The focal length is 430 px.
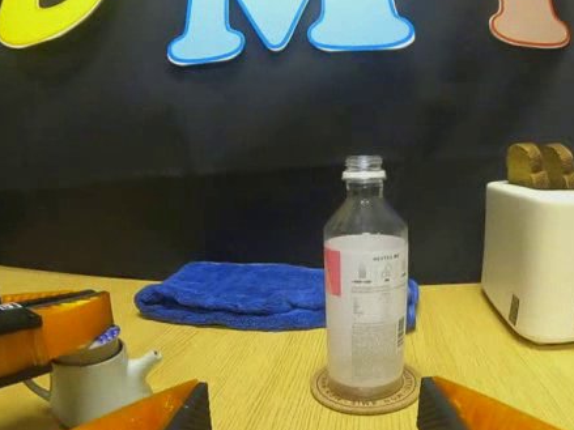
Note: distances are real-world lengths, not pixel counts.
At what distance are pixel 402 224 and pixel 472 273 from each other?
350mm

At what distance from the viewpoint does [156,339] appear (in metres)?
0.407

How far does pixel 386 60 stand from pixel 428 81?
0.066m

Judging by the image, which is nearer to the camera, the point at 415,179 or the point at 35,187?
the point at 415,179

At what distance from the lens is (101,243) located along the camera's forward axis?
2.059ft

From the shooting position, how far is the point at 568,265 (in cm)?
29.0

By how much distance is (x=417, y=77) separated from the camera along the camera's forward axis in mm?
520

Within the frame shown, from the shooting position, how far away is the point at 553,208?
0.961ft

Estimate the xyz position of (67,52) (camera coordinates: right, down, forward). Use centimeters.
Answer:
(-37.4, -30.5, 57.5)

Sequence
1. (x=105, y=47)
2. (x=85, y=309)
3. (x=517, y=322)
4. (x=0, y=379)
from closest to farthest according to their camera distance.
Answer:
(x=0, y=379) < (x=85, y=309) < (x=517, y=322) < (x=105, y=47)

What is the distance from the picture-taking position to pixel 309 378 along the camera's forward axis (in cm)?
31.9

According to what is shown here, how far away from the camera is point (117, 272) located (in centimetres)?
63.6

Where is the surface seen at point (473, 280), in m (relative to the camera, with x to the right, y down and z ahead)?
(0.267, 0.108, 0.544)

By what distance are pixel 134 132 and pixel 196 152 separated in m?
0.109

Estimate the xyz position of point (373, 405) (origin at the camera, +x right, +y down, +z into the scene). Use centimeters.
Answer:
(6.0, 15.5, 26.3)

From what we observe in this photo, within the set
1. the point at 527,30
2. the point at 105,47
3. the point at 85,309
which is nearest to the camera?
the point at 85,309

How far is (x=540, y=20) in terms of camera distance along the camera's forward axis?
1.597 ft

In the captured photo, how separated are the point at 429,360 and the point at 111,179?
0.522 m

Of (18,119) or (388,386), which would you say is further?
(18,119)

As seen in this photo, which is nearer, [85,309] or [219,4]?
[85,309]

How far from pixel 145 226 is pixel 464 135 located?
489mm

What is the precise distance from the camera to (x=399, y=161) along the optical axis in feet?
1.764

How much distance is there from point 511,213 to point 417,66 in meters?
0.279
